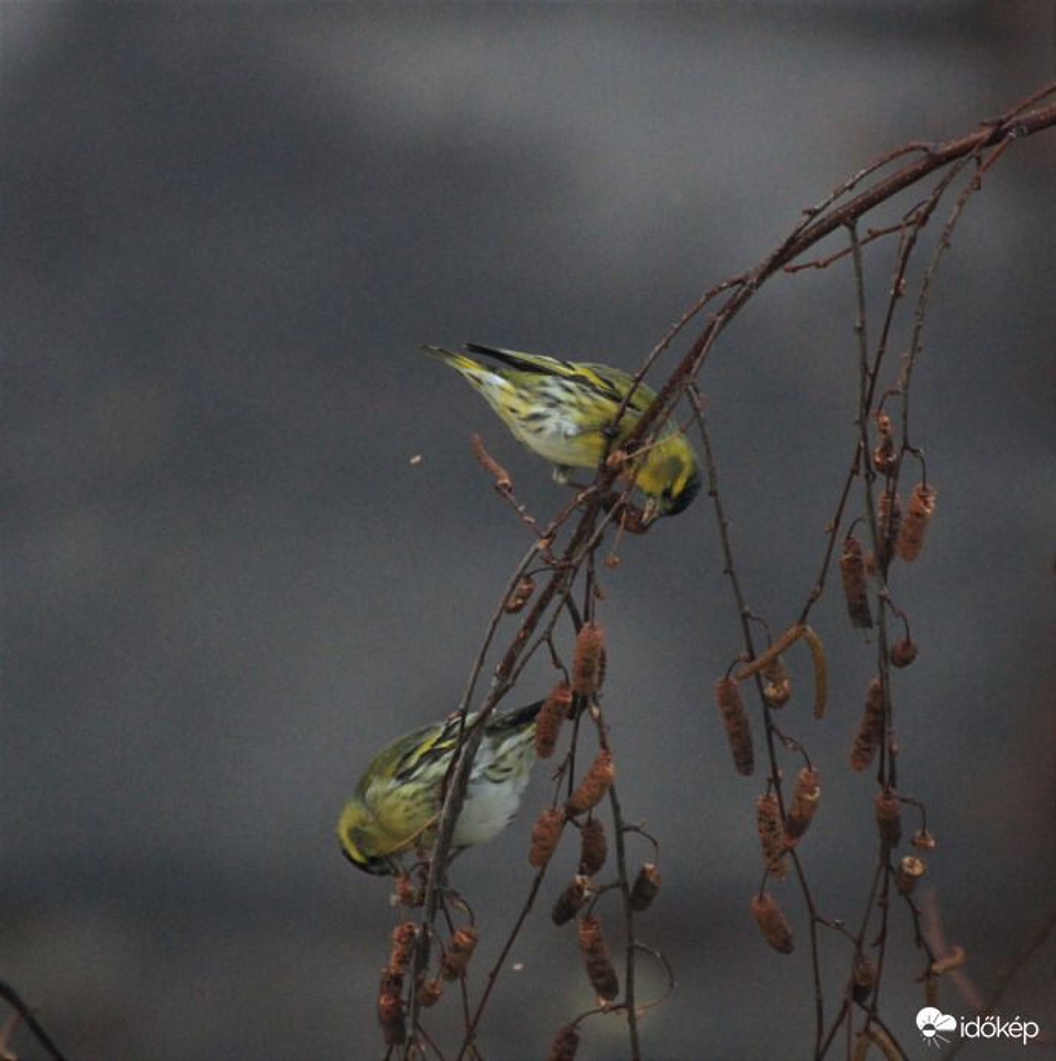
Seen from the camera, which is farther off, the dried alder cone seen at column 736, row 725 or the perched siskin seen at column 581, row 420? The perched siskin.
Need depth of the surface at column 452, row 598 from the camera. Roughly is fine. ~84 cm.
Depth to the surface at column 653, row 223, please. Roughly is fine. ~84 cm.
